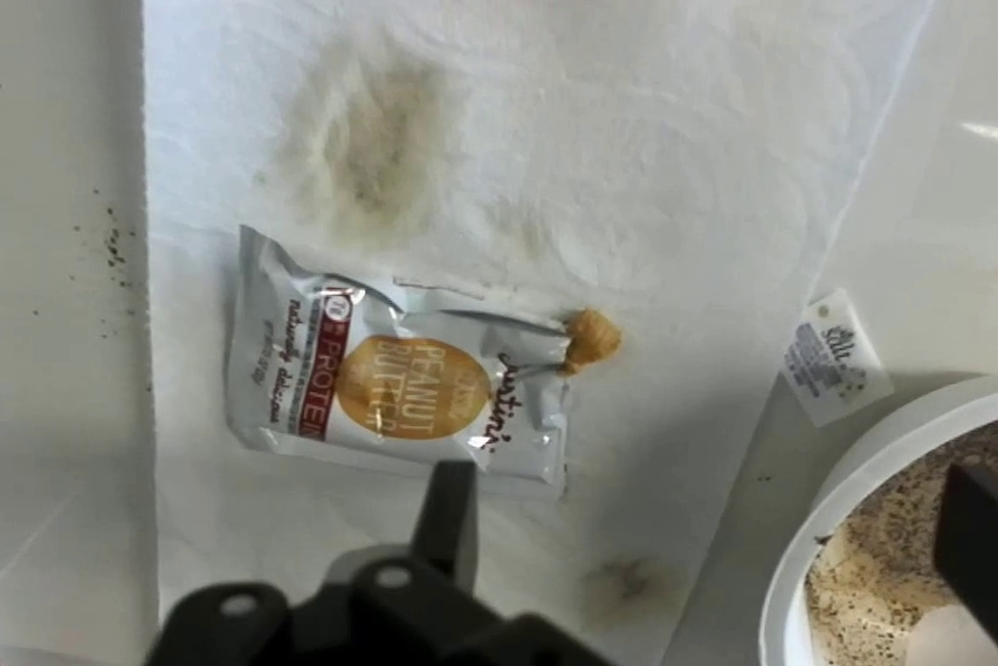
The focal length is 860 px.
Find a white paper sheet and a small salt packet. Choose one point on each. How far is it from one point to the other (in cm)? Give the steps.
White paper sheet: at (655, 164), depth ≈ 22.6 cm
Small salt packet: at (834, 362), depth ≈ 25.4 cm
Difference in the image plane ≈ 7.6 cm
Depth difference = 25.4 - 22.6 = 2.8 cm
Distance = √(difference in the image plane² + depth difference²) = √(7.6² + 2.8²) = 8.1 cm
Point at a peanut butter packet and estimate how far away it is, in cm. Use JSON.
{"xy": [410, 391], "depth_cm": 25.3}
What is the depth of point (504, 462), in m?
0.27
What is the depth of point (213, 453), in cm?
27.0
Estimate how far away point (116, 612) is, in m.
0.30
